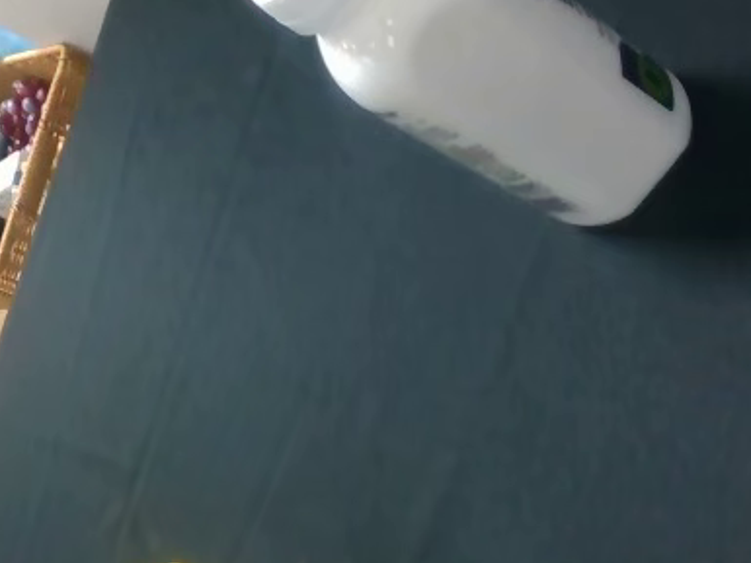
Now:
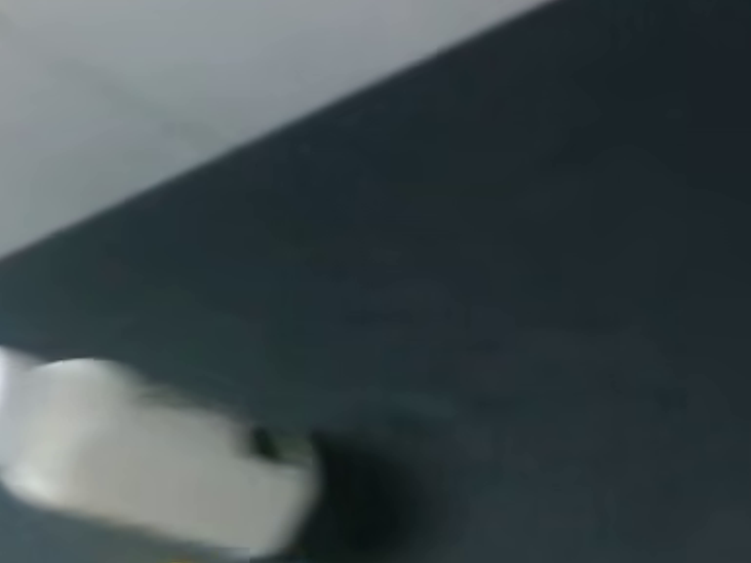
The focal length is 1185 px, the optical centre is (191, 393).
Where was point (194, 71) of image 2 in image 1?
out of view
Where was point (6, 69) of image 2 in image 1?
out of view
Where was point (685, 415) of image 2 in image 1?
out of view
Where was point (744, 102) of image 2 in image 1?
out of view
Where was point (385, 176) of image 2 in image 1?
out of view
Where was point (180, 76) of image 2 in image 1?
out of view
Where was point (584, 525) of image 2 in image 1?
out of view
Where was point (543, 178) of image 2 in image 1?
out of view
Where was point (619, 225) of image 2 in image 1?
out of view
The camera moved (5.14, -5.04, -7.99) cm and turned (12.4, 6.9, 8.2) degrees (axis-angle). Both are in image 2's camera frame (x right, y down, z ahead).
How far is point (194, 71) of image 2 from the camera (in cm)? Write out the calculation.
Same point in image 1: out of view, so can't triangulate
Depth: about 57.7 cm
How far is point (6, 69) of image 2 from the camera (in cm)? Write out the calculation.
Same point in image 1: out of view, so can't triangulate
Depth: about 60.4 cm
